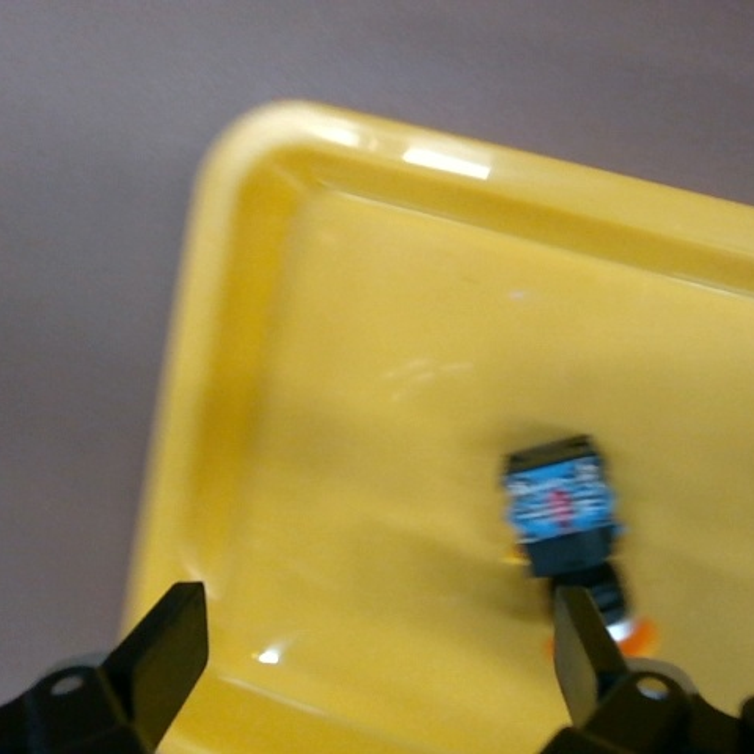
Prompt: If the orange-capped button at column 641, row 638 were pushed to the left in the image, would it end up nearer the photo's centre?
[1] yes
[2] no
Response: 1

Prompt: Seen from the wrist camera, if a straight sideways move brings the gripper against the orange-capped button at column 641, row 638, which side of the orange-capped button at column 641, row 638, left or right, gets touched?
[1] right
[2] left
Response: 2

